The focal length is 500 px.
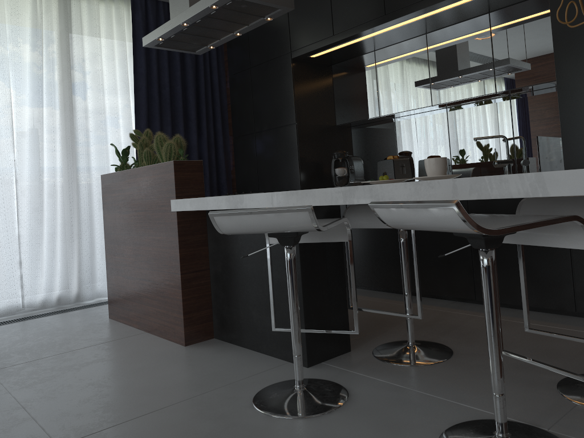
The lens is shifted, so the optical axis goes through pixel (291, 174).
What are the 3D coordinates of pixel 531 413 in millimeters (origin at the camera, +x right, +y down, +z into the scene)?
(761, 760, 1601)

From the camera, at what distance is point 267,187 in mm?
4493

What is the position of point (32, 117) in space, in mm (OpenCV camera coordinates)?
(-1976, -433, 3840)

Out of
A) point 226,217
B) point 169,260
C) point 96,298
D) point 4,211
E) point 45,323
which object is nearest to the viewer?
point 226,217

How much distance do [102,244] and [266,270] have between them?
7.44ft

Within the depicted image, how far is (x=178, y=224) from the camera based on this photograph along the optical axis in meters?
2.63

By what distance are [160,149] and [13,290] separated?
185 cm

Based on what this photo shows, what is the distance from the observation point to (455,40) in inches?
141

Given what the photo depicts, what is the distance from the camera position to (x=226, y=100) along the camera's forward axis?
16.3 feet

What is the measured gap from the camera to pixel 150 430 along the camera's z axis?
1.67 m

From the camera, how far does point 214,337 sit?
271cm

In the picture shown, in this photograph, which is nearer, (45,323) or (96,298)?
(45,323)

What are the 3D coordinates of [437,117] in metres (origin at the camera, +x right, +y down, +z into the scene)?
(1.14, -0.44, 3.94)

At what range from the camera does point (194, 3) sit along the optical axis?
3125 millimetres

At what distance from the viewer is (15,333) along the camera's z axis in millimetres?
3144

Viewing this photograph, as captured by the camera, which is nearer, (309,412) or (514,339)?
(309,412)

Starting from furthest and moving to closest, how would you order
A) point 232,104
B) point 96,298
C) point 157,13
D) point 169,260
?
point 232,104, point 157,13, point 96,298, point 169,260

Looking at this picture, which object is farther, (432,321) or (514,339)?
(432,321)

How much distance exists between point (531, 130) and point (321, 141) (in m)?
1.67

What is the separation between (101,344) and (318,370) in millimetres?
1318

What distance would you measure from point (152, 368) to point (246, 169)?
262 centimetres

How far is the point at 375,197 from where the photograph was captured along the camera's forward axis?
1.58m

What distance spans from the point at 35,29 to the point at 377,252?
3.07 metres
